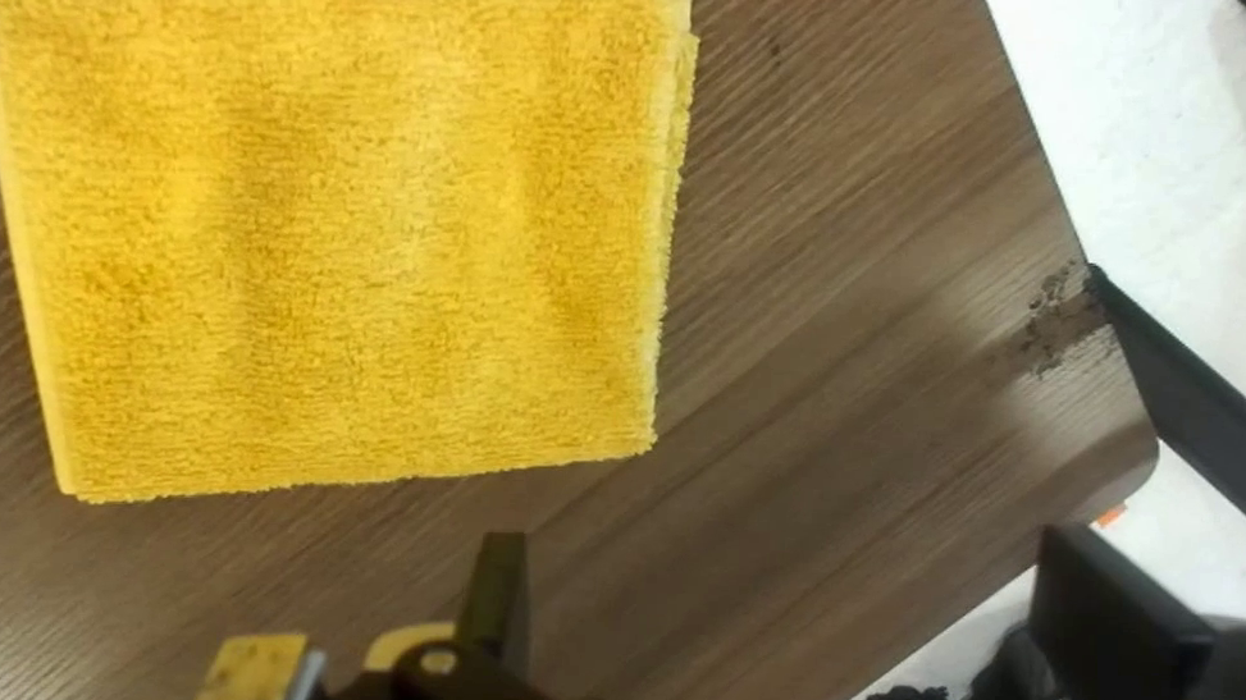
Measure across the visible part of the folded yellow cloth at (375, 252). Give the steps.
Physical size ≈ 18.6 cm
Edges: (9, 252), (670, 252)
Size in pixels = 670 - 9 = 661 px
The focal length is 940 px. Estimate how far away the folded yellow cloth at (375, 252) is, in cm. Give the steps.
Depth = focal length * physical size / size in pixels = 940 * 18.6 / 661 = 26.5 cm
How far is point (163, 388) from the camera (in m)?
0.28
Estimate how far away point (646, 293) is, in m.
0.30
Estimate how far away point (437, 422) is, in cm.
30.3
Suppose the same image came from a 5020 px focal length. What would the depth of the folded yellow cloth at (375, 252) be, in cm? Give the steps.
Depth = focal length * physical size / size in pixels = 5020 * 18.6 / 661 = 141.3 cm
